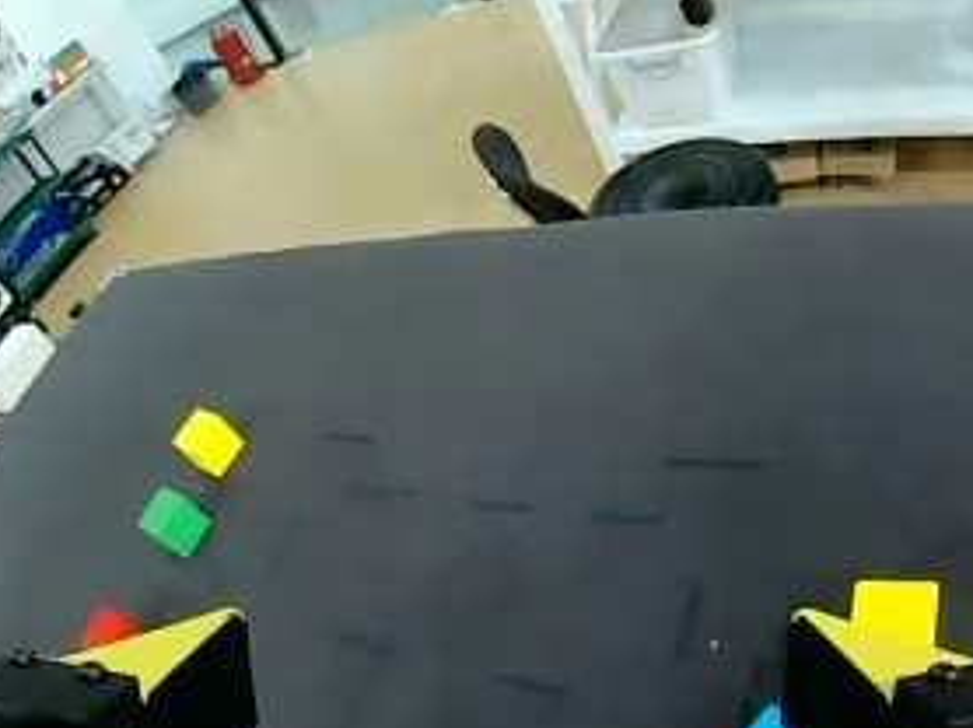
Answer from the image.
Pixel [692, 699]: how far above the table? Approximately 0 mm.
